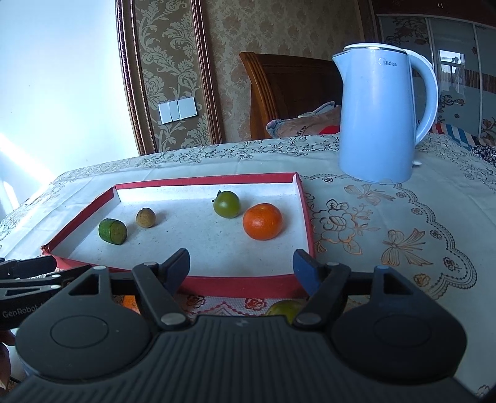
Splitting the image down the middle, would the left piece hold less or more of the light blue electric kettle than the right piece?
less
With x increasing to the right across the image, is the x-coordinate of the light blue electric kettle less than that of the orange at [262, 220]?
no
